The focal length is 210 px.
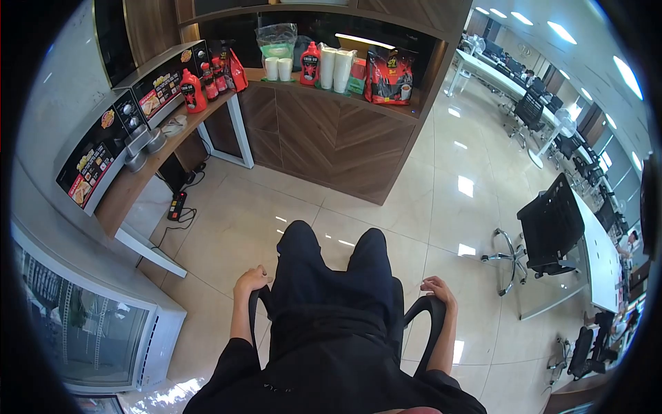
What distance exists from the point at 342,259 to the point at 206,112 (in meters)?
1.083

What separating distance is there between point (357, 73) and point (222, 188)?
1230 millimetres

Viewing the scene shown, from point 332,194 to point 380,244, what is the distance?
2.584ft

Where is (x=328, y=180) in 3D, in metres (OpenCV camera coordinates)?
(-0.044, -0.175, 1.448)

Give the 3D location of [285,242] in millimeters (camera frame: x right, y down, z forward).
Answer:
(-181, 133, 756)

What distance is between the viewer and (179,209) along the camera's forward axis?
1.279 meters

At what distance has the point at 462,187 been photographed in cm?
166.4

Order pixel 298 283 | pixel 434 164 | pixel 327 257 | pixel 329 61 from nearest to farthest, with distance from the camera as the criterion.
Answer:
pixel 298 283
pixel 329 61
pixel 327 257
pixel 434 164

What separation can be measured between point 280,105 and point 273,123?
157mm

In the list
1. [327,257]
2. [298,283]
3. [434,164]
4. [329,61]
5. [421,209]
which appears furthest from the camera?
[434,164]

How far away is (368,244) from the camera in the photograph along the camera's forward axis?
773mm

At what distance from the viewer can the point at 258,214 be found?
1.354 metres

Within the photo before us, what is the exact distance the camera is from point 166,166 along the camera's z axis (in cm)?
120.0

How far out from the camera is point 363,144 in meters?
1.108

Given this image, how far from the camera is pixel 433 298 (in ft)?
1.824

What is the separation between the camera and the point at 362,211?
146.9 cm

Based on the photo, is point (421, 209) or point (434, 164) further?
point (434, 164)

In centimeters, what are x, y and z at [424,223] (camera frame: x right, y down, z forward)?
(65.7, 13.3, 145.9)

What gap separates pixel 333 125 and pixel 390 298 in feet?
2.860

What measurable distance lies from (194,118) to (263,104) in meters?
0.459

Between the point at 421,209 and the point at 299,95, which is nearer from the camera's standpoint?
the point at 299,95

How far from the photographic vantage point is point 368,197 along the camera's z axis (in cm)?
144.8

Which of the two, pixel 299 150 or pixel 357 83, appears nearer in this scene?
pixel 357 83
